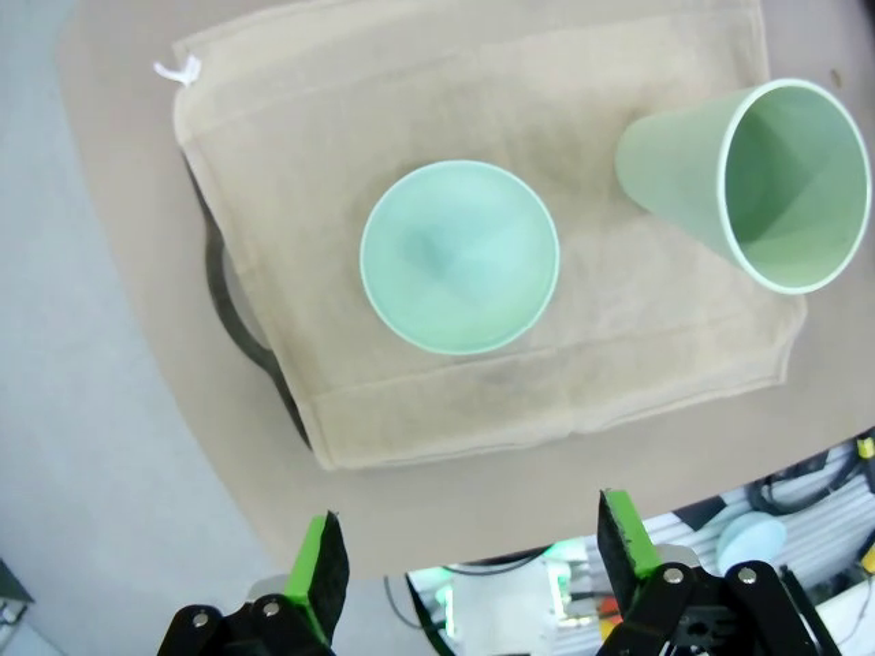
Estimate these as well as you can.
The real-world width of the green bowl at (458, 258) is close to 0.124 metres.
